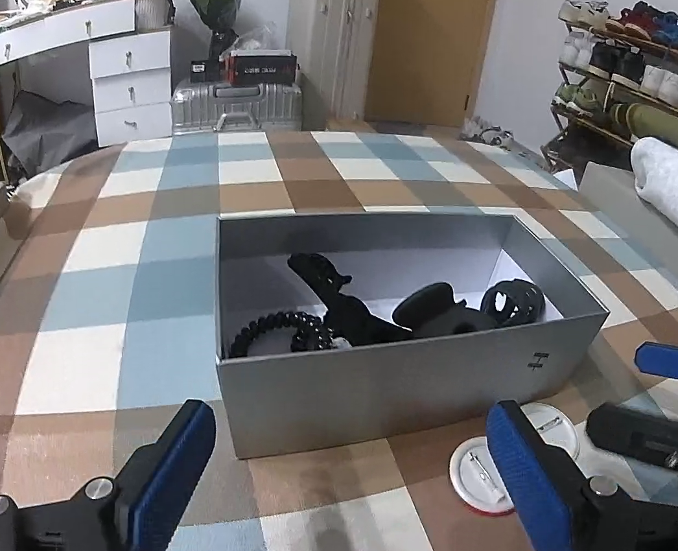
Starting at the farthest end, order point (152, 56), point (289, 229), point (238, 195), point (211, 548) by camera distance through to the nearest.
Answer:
point (152, 56) > point (238, 195) > point (289, 229) > point (211, 548)

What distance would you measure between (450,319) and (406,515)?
0.088 metres

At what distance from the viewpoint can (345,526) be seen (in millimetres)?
137

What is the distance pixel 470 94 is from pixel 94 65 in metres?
2.083

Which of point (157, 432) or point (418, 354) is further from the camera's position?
point (157, 432)

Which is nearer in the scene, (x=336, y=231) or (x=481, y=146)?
(x=336, y=231)

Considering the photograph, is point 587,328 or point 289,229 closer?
point 587,328

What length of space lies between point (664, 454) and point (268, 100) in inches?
56.85

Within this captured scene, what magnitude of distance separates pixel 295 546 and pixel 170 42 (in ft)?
5.432

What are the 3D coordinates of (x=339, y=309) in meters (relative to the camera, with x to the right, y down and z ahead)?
(0.000, 0.017, 0.195)

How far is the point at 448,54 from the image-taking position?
6.699 feet

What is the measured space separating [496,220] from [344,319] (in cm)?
11.9

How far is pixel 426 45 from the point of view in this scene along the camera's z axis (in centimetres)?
198.1

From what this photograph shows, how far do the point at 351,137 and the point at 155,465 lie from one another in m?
0.524

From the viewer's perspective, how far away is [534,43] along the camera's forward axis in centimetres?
169.2

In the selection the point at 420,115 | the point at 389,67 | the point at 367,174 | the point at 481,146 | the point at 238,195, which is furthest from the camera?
the point at 420,115

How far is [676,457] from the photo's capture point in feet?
0.279

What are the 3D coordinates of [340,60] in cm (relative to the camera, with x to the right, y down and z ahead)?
(0.1, -88.5, 147.5)

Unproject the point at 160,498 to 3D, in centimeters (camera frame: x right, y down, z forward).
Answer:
(-3.9, 4.7, 7.0)

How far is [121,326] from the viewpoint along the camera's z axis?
21.1 centimetres

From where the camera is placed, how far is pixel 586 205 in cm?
46.2

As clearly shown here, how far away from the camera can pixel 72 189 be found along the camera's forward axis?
35.0 centimetres

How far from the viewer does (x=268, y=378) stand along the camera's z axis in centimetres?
12.8
